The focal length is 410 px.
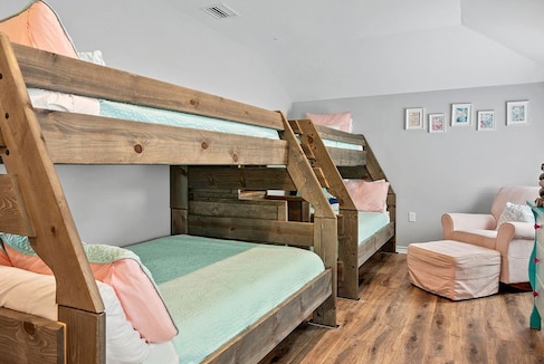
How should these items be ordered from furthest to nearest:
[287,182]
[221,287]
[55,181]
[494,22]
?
[494,22]
[287,182]
[221,287]
[55,181]

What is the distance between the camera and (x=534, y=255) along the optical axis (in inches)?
106

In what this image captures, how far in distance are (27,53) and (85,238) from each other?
1.87 m

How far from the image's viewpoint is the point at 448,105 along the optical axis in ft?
15.2

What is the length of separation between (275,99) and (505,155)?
2.65m

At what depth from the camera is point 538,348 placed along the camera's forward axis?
7.86 feet

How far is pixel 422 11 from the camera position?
11.6 feet

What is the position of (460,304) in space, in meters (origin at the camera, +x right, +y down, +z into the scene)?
(1.45, 0.94, 3.16)

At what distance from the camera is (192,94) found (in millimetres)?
1761

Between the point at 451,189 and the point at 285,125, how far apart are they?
289 centimetres

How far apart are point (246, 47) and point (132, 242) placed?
93.1 inches

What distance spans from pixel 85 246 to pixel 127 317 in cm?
42

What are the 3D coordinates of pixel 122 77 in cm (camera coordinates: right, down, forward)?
(-52, -36, 142)

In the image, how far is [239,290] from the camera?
5.89ft

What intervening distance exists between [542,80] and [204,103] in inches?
156

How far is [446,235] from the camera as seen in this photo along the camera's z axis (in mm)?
4052

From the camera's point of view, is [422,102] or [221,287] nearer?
[221,287]

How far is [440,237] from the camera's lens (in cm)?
477

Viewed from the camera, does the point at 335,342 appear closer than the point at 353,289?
Yes

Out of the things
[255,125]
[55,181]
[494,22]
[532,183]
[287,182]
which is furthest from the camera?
[532,183]

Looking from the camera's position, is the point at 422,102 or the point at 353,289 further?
the point at 422,102

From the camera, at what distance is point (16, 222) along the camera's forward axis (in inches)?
41.3

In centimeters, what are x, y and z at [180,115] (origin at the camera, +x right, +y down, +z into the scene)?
(-38, -28, 171)
